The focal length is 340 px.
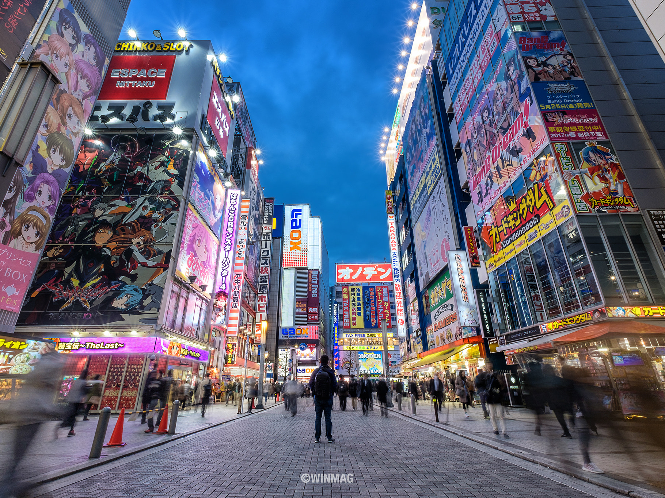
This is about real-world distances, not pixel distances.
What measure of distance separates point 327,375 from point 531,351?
517 inches

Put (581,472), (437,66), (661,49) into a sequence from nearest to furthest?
(581,472), (661,49), (437,66)

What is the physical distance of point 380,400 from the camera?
1939cm

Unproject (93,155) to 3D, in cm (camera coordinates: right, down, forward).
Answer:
(-1740, -678, 2416)

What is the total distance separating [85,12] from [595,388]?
29.7 meters

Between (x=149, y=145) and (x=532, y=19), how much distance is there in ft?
85.1

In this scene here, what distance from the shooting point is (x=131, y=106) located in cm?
2566

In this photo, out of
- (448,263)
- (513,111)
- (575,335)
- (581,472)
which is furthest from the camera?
(448,263)

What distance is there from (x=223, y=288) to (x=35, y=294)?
12.9 m

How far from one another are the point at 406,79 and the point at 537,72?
3289cm

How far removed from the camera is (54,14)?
17.4m

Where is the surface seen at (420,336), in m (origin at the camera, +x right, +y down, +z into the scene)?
(10.57, 10.64, 40.91)

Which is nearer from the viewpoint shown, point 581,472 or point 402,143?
point 581,472

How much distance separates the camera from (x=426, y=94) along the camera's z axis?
35.1 meters

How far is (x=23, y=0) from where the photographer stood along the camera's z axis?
14396 mm

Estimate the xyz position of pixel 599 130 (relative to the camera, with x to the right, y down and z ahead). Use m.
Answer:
(12.38, -5.50, 15.82)

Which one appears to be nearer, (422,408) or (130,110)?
(422,408)

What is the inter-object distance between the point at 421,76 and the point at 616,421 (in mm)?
42197

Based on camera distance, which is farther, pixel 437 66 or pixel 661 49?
pixel 437 66

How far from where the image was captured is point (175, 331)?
857 inches

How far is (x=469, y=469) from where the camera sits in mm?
5677

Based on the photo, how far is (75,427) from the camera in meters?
10.9

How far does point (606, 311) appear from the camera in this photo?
12685mm
